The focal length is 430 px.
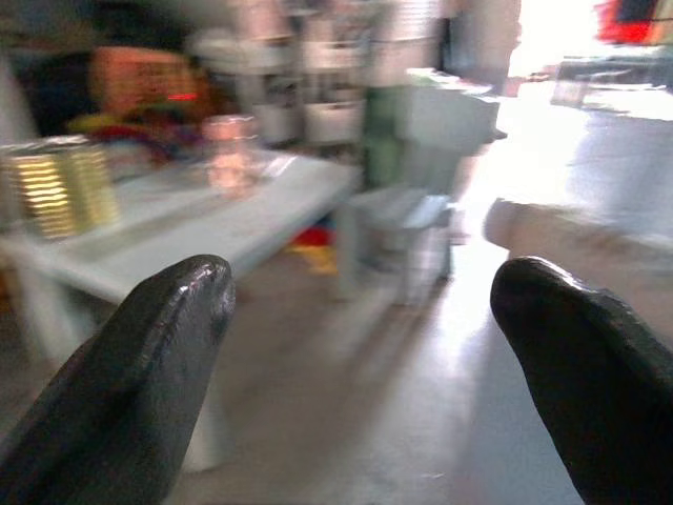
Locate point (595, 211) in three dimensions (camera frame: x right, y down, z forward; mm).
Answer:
(216, -35, 356)

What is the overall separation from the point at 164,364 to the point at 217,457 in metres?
0.99

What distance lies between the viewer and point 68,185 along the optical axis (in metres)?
0.87

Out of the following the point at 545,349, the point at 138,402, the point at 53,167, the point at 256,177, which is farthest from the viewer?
the point at 256,177

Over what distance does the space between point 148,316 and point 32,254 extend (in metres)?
1.00

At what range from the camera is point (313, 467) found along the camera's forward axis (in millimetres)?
932

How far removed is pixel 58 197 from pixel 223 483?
0.68 m

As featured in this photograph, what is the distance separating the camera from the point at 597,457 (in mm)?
69

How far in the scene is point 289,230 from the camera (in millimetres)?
938

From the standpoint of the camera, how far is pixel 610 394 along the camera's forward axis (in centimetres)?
6.6

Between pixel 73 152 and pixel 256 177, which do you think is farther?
pixel 256 177

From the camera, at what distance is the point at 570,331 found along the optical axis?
75 mm

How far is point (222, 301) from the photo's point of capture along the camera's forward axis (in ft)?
0.32

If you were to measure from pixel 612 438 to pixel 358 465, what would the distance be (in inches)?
38.51

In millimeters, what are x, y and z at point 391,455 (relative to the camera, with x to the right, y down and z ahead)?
(120, 455, 964)

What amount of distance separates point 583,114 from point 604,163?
0.28 meters

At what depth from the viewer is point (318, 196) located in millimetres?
1058

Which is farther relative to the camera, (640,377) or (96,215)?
(96,215)

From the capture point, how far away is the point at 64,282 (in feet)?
3.18

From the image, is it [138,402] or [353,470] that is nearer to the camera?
[138,402]

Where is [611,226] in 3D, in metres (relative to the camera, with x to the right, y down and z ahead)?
(0.214, -0.021, 0.331)

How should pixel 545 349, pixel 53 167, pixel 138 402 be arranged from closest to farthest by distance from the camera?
pixel 138 402 < pixel 545 349 < pixel 53 167

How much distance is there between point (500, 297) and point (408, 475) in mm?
955
